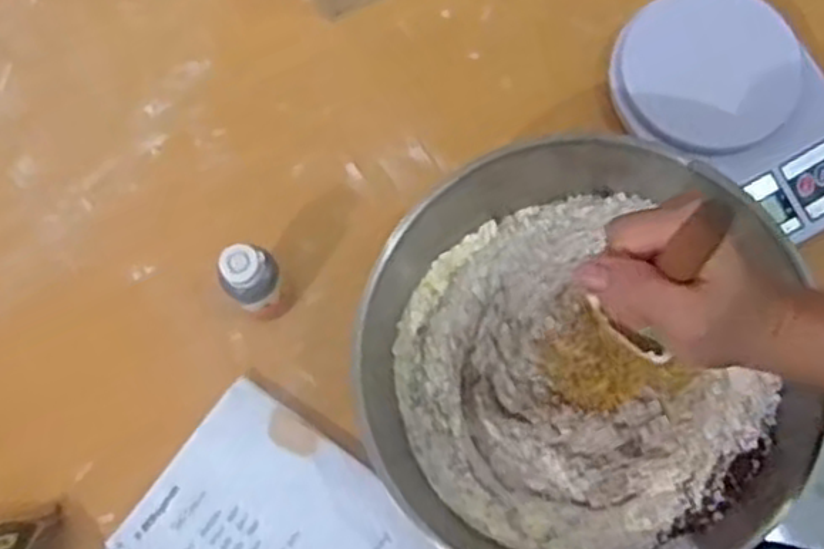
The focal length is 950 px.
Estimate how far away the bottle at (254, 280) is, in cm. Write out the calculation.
Opposite edges: (251, 244), (251, 314)
True span ~ 4.5 cm
Apparent span = 314 - 244 = 70 px
Distance = focal length * true span / apparent span = 950 * 4.5 / 70 = 61.1 cm
